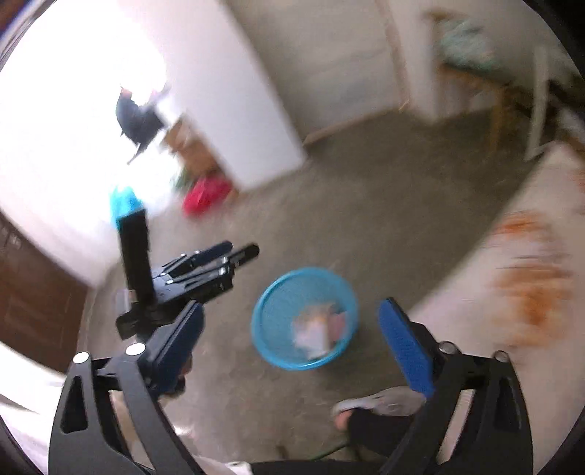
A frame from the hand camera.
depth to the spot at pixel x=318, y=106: 1.16 m
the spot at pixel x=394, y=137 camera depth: 1.04 m
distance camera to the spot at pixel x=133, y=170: 1.78 m
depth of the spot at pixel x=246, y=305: 0.83 m
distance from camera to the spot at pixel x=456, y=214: 0.68 m
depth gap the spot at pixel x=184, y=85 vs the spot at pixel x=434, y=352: 0.66 m
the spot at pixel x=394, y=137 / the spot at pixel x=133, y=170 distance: 2.27 m
